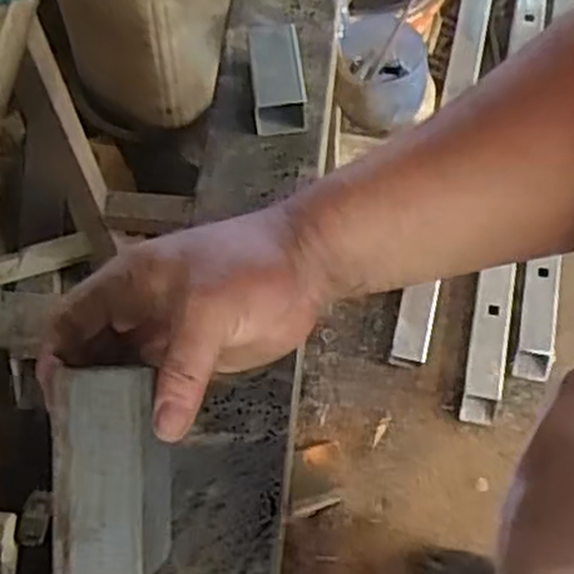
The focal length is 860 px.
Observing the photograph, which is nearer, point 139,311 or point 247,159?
point 139,311

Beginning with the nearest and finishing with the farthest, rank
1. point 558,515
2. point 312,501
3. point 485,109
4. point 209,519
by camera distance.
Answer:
point 558,515, point 485,109, point 209,519, point 312,501

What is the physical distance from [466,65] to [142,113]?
25.94 inches

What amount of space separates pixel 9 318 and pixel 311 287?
29.8cm

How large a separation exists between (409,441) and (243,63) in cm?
85.2

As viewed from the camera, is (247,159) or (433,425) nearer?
(247,159)

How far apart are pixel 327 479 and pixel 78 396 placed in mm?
972

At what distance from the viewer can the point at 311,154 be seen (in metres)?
0.69

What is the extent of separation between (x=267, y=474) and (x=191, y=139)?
1112mm

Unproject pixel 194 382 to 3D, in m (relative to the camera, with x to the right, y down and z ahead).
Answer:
(-0.043, 0.045, 0.401)

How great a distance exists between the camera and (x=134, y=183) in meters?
1.62

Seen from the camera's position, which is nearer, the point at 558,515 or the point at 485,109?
the point at 558,515

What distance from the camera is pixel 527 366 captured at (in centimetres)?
143.4

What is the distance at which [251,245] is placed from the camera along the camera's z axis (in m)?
0.41

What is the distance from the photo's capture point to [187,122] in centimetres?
157.9

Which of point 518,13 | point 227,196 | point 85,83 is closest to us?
point 227,196

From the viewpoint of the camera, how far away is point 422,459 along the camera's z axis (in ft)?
4.61

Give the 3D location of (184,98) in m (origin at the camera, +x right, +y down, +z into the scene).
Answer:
(-0.184, -0.339, 1.537)

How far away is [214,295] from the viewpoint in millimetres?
400

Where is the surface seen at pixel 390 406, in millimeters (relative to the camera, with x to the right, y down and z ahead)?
(171, 198, 1426)

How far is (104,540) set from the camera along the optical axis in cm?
38.7

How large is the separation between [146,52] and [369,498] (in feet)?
2.69

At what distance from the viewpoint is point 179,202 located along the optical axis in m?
1.22
